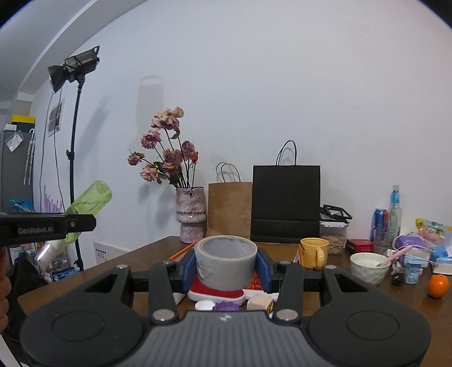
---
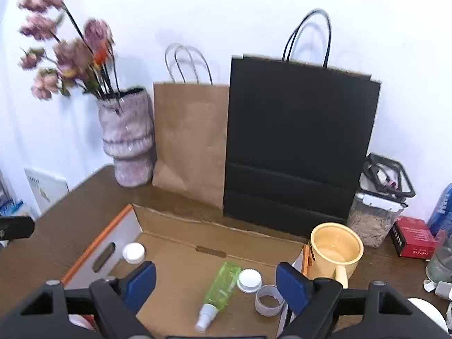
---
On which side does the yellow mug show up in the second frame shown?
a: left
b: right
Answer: b
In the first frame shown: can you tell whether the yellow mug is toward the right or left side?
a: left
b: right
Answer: b
